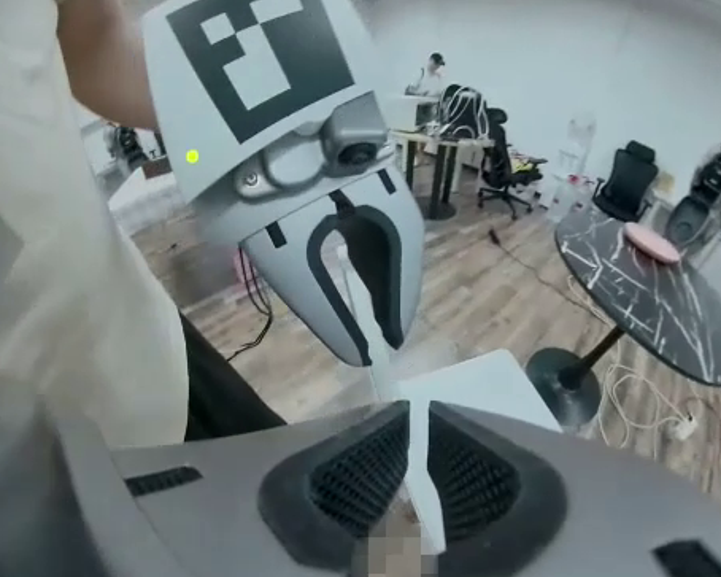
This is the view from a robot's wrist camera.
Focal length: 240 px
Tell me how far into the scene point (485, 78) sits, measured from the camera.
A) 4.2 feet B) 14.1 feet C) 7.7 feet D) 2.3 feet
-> C) 7.7 feet
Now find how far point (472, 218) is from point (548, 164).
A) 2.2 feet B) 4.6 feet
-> B) 4.6 feet
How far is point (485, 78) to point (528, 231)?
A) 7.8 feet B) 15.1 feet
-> A) 7.8 feet
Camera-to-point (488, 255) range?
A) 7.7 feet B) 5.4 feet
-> B) 5.4 feet
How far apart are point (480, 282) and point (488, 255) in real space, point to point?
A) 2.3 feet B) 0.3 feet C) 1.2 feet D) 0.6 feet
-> C) 1.2 feet
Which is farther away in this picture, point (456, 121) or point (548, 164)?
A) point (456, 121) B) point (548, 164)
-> B) point (548, 164)
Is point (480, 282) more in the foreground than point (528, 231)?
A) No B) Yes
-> B) Yes
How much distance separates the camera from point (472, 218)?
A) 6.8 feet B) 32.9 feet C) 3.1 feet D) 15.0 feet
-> A) 6.8 feet
